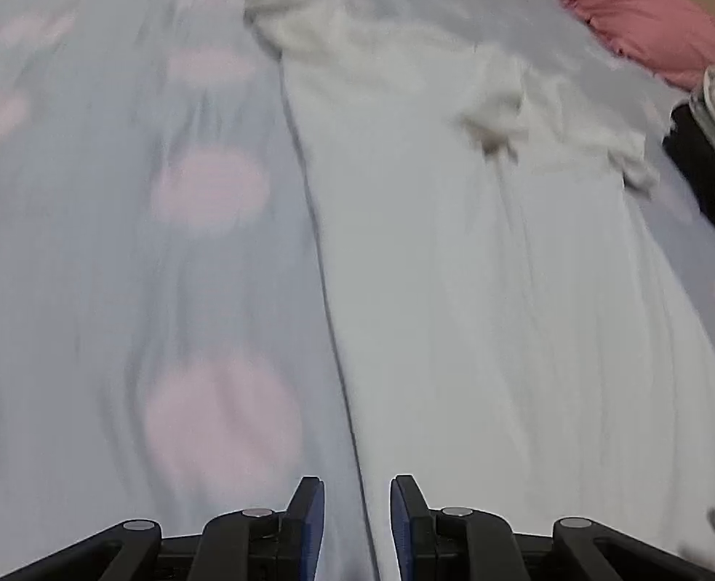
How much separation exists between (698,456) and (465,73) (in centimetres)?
41.1

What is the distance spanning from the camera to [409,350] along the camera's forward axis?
0.947 feet

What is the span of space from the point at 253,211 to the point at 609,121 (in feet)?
1.689

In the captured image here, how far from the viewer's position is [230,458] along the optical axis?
224 mm

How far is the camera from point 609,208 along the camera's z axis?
467mm

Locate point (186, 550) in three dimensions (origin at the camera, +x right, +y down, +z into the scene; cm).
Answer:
(-3.1, 4.5, 8.6)

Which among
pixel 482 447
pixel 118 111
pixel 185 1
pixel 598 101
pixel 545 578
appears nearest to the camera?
pixel 545 578

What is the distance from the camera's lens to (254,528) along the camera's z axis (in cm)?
9.4

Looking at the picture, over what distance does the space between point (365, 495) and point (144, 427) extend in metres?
0.102

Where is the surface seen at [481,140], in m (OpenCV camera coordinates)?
(0.105, -0.131, 0.453)

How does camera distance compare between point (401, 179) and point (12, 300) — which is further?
point (401, 179)

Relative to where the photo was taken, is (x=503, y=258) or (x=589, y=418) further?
(x=503, y=258)

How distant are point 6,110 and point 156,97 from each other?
0.367 feet

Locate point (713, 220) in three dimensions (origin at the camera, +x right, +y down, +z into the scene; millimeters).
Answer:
(423, -97, 555)

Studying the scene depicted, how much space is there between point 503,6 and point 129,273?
802 mm

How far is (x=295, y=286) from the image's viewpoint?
0.962 ft

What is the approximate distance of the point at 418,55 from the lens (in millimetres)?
524

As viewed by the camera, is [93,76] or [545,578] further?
[93,76]

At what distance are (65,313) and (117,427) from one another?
0.067 meters

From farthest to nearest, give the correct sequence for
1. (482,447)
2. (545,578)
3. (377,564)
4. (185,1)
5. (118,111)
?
(185,1)
(118,111)
(482,447)
(377,564)
(545,578)

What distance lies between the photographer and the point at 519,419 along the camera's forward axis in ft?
0.933

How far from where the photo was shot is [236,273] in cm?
28.7

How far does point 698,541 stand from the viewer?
0.273 meters
